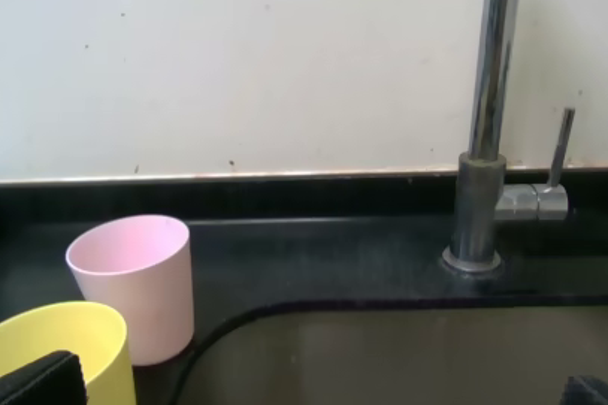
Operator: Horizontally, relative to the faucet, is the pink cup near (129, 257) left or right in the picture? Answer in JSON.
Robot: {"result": "left"}
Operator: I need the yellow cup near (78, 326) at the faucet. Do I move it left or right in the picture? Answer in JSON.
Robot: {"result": "right"}
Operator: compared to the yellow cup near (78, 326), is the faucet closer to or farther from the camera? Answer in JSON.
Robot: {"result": "farther"}
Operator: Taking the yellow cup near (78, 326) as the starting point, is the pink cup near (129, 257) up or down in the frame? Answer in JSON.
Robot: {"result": "up"}
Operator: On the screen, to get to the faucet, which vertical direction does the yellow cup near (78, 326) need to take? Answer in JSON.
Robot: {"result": "up"}
